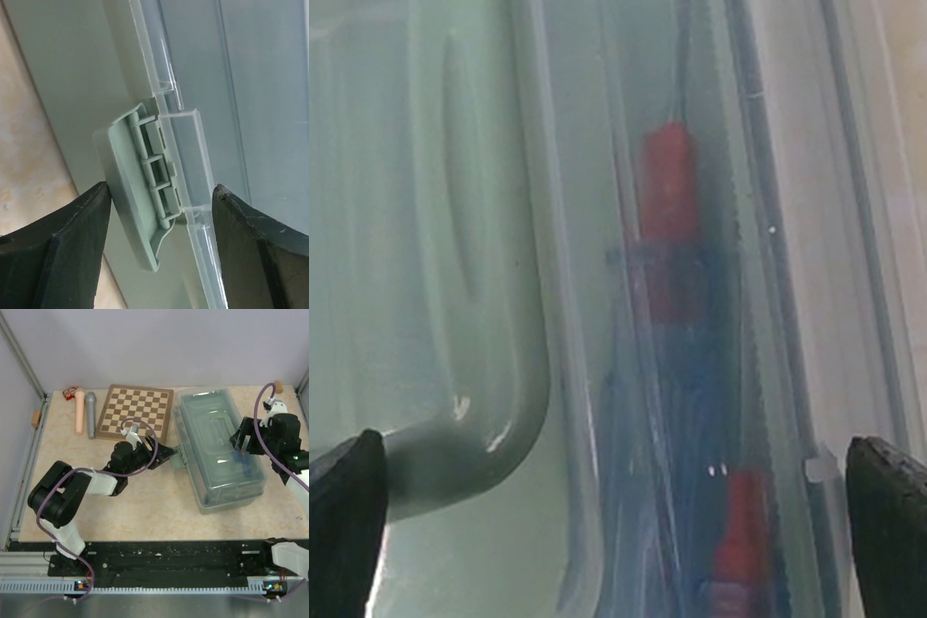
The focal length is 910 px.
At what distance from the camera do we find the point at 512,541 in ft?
0.514

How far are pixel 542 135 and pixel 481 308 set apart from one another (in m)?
0.032

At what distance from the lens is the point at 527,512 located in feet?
0.514

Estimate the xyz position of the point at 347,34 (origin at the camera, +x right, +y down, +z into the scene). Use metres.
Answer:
(-0.049, -0.050, 0.168)

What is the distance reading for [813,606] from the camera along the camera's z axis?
0.484ft

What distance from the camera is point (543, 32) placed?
0.531ft

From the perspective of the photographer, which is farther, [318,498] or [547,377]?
[547,377]

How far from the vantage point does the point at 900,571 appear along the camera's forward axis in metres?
0.117

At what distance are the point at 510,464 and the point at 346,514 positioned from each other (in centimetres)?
3.1

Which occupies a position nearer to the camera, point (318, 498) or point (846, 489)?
point (318, 498)

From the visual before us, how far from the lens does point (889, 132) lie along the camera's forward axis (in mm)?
339

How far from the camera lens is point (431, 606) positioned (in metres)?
0.159

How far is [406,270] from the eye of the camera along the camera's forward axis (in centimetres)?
15.7

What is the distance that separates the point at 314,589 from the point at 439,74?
0.293 feet

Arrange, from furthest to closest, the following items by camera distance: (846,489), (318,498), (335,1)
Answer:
(335,1) > (846,489) > (318,498)

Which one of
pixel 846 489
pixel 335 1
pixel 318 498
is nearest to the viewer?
pixel 318 498

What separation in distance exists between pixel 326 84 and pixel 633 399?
0.263 feet

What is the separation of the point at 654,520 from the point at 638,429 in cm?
1.6

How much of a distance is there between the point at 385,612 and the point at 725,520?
63 millimetres

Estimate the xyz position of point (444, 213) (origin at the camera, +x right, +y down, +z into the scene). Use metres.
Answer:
(-0.030, -0.016, 0.155)

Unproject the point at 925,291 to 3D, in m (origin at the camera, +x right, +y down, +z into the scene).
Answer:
(0.113, -0.006, 0.329)

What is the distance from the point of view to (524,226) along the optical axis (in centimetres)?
15.4
